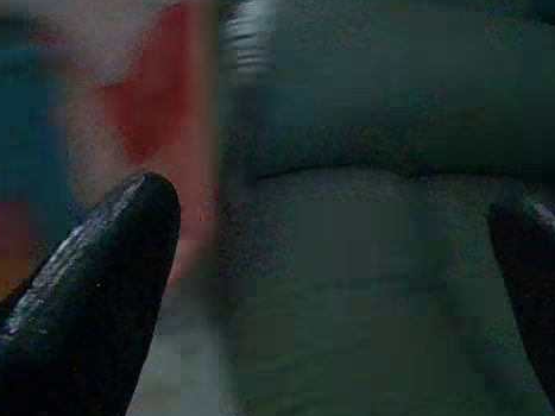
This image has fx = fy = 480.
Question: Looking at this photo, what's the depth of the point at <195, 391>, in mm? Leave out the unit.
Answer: 822

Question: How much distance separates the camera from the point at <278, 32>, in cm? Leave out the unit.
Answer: 52.2

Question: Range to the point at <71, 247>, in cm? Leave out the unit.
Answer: 7.2

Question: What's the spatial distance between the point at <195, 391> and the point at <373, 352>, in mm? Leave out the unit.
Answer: 495

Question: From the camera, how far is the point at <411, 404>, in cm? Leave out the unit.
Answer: 38.9

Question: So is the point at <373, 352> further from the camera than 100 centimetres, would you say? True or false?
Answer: false

